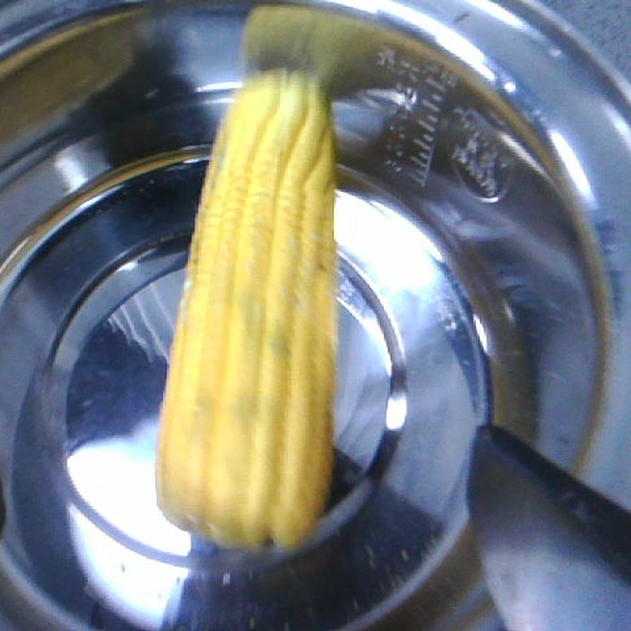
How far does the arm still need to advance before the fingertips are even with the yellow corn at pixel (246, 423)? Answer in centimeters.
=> 2.1 cm.
